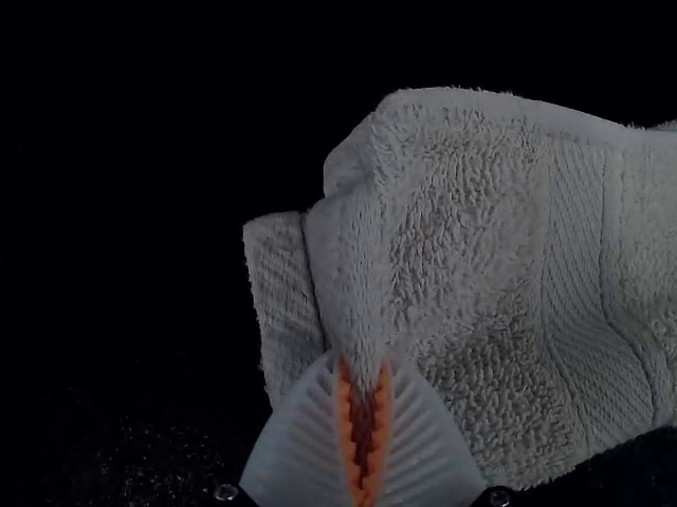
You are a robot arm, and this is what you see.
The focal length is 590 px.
What's the camera's distance to the spot at pixel x=468, y=287? Report lengths in cm.
14.7 cm
Tell me how far into the scene the spot at pixel x=603, y=407 sits, measured from the camera. Report lengths in cm.
14.9 cm
Report the depth value at the spot at pixel x=457, y=232. Report lengths in cm.
14.6 cm
